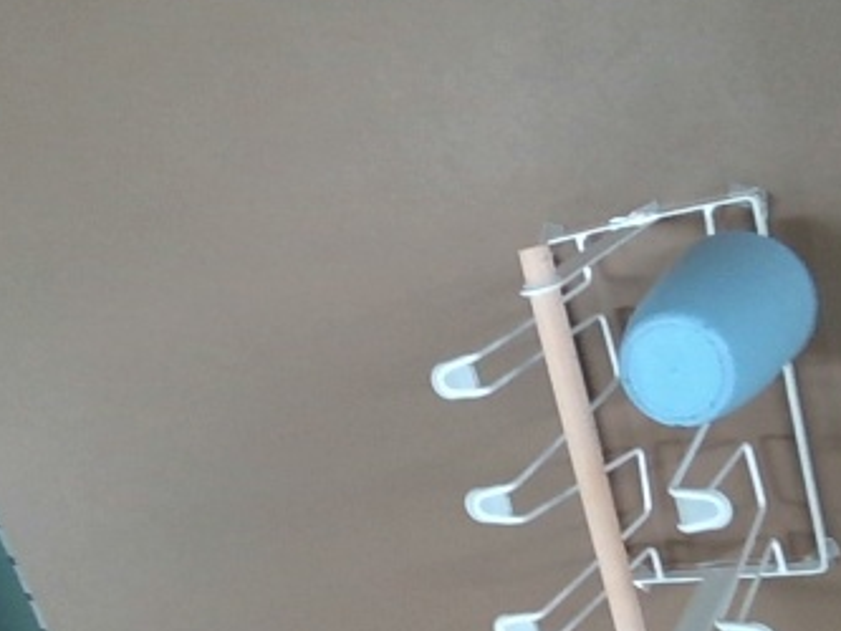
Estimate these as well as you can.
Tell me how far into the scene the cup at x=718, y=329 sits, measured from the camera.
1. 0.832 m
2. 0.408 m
2. 0.408 m
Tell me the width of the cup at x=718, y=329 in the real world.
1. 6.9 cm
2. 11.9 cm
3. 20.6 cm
1. 6.9 cm
